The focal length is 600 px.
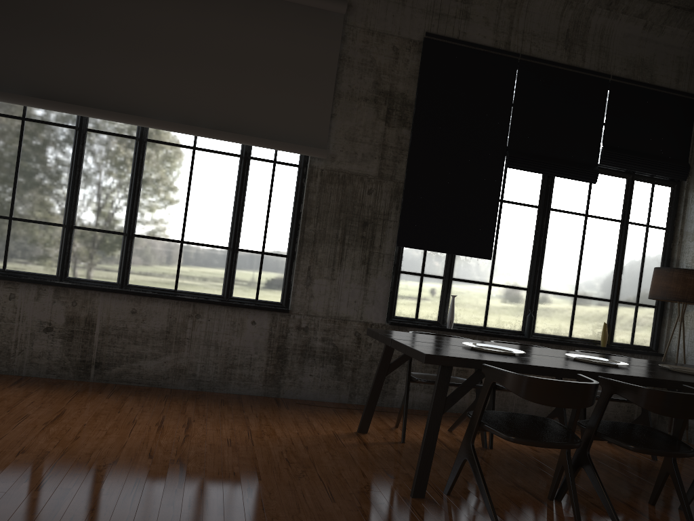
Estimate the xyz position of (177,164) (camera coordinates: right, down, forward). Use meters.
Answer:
(-1.85, -1.26, 6.56)

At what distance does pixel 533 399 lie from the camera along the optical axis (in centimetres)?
377

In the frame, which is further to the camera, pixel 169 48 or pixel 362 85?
pixel 362 85

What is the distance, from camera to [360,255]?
22.8 feet

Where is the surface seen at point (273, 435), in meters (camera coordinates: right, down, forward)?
(-0.64, 1.36, 5.23)

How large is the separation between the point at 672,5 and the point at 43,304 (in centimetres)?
807

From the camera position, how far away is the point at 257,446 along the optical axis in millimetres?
4855

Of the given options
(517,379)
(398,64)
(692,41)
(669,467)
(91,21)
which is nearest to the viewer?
(517,379)

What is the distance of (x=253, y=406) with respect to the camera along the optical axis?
6232 mm

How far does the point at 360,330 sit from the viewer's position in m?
6.97

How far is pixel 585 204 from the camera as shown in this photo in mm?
7658

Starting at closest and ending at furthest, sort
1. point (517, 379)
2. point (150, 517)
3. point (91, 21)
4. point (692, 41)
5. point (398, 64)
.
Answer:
point (150, 517)
point (517, 379)
point (91, 21)
point (398, 64)
point (692, 41)

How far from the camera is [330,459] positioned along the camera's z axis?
4.77m

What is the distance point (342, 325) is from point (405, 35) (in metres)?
3.44

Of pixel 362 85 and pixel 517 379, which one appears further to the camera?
pixel 362 85

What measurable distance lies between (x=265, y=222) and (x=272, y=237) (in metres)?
0.19

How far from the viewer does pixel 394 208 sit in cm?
700

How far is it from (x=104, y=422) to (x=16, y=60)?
3811 millimetres

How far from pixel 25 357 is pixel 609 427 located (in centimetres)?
556

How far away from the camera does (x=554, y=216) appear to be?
7.56 metres

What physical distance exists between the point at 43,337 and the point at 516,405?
5.47 metres

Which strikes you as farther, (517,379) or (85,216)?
(85,216)

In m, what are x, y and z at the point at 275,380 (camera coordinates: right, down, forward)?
(-0.81, 1.13, 6.77)
